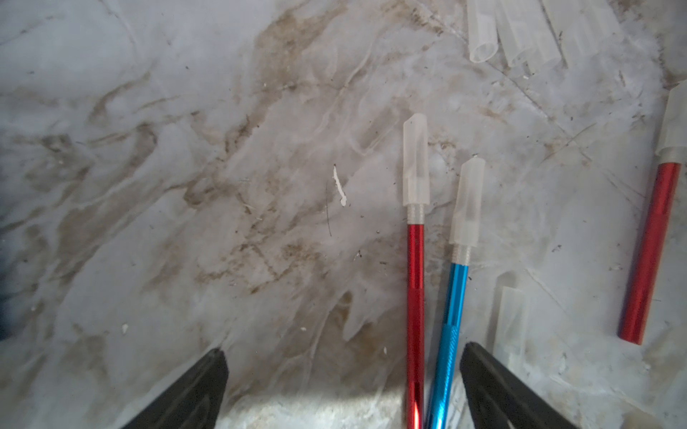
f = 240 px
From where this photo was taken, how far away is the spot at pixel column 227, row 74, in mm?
115 mm.
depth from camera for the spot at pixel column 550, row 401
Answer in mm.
123 mm.
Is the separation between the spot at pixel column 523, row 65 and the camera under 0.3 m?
Yes.
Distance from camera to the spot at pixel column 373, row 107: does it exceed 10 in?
No.
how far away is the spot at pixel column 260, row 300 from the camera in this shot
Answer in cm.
11.0 cm.
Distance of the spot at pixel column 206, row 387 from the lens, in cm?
8.1 cm.
